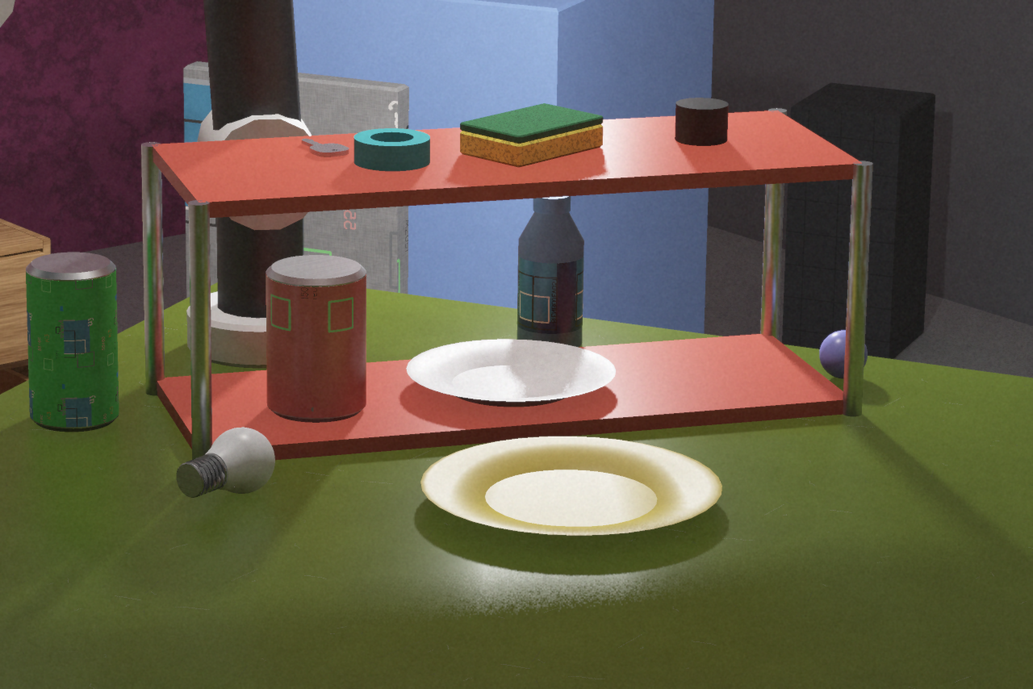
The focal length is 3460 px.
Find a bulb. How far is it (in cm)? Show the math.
Position in the image: (229, 465)
Opposite edges: (222, 433), (227, 490)
Apparent span = sqrt((227 - 222)**2 + (490 - 433)**2) = 57 px
True span ~ 4.1 cm
Depth = focal length * true span / apparent span = 3460 * 4.1 / 57 = 248.9 cm
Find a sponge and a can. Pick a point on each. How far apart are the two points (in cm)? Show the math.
Sponge: pixel (531, 135), depth ~ 254.1 cm
Can: pixel (316, 338), depth ~ 252.6 cm
Offset across the image ~ 21.7 cm
Depth offset = 254.1 - 252.6 = 1.5 cm
Distance = sqrt(offset across the image**2 + depth offset**2) = sqrt(21.7**2 + 1.5**2) = 21.8 cm
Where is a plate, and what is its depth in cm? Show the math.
Position in the image: (571, 486)
Opposite edges: (421, 486), (721, 486)
Apparent span = 721 - 421 = 300 px
True span ~ 21.0 cm
Depth = focal length * true span / apparent span = 3460 * 21.0 / 300 = 242.2 cm
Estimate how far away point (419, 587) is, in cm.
225.9
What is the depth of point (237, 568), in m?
2.288
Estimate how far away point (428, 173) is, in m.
2.522
